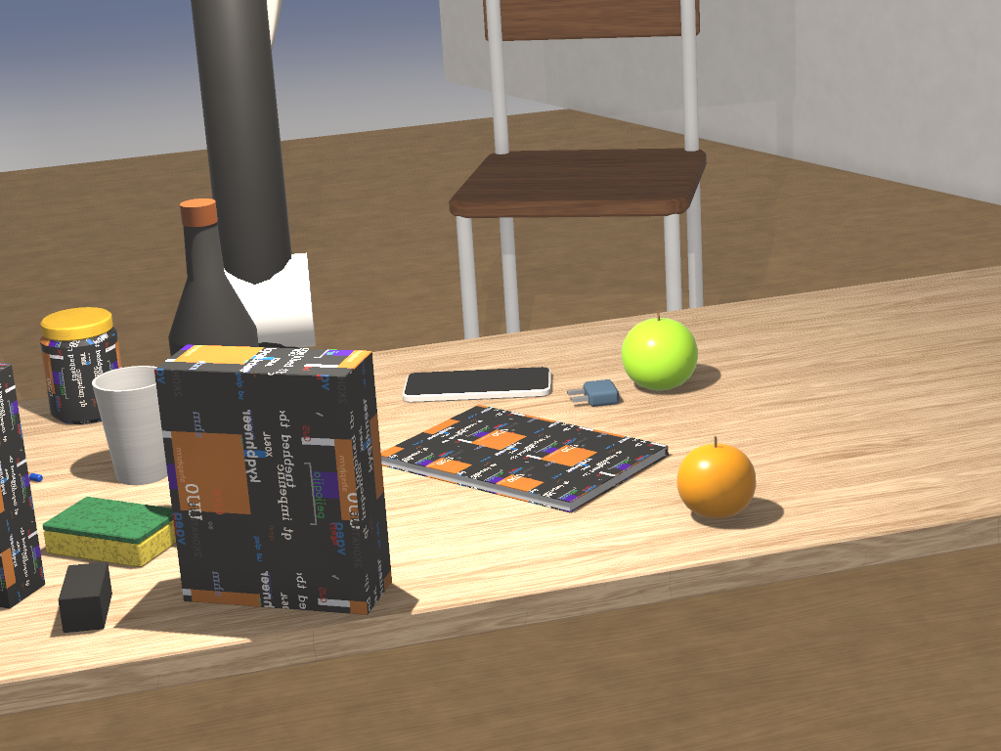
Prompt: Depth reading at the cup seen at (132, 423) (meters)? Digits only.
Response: 1.8

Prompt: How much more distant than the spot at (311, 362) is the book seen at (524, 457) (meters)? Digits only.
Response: 0.3

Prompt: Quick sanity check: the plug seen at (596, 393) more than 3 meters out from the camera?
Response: nope

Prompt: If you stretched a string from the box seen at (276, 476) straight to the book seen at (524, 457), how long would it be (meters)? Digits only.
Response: 0.4

